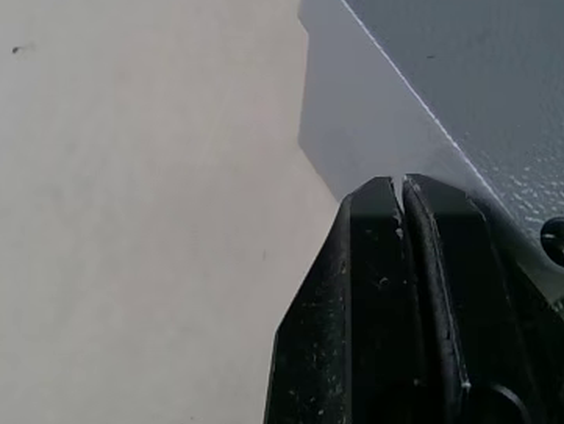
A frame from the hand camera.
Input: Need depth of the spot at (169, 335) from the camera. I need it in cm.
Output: Estimated at 13 centimetres.
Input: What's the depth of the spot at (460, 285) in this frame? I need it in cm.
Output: Around 7 centimetres.
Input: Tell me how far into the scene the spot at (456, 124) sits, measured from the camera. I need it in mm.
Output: Roughly 90 millimetres from the viewpoint.
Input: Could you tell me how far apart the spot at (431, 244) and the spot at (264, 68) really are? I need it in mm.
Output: Looks like 96 millimetres.
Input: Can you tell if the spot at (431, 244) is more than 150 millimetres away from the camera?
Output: no
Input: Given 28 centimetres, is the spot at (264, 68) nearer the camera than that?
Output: yes
